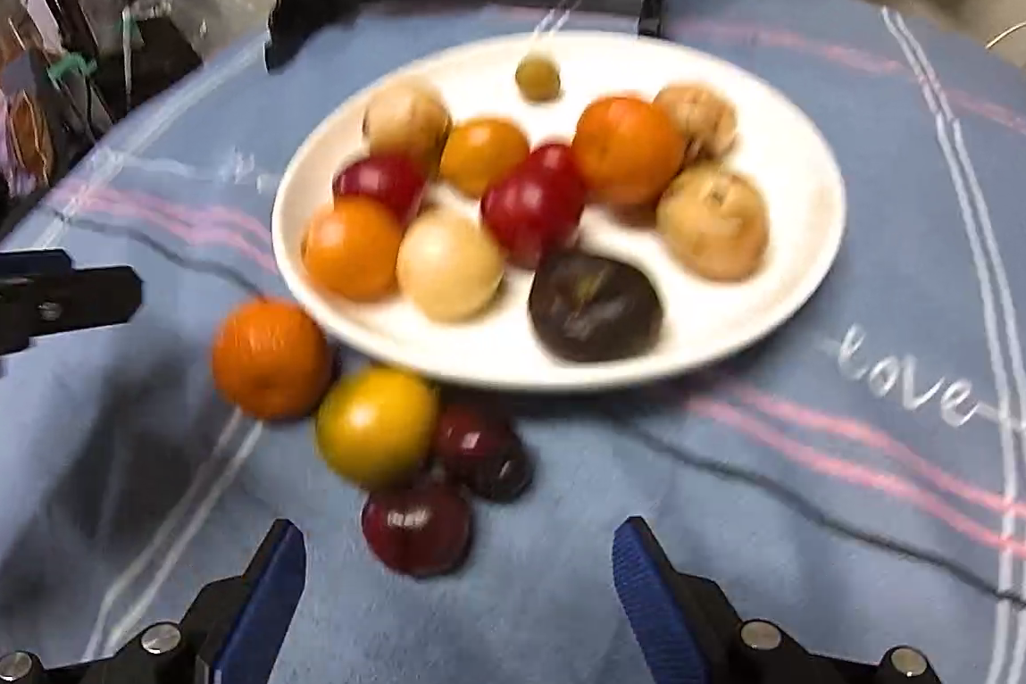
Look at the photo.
<question>Can I get the width of the yellow fruit, in centimeters?</question>
<answer>3.8</answer>
<question>What's the distance from my viewpoint to the yellow fruit, in centimeters?</question>
<answer>16.4</answer>
<question>I'm wondering how far the white plate at column 805, row 232 is from the yellow fruit at column 375, row 423. [centimeters]</question>
<answer>17.6</answer>
<question>Tell me the distance from the viewpoint to the white plate. [centimeters]</question>
<answer>17.9</answer>
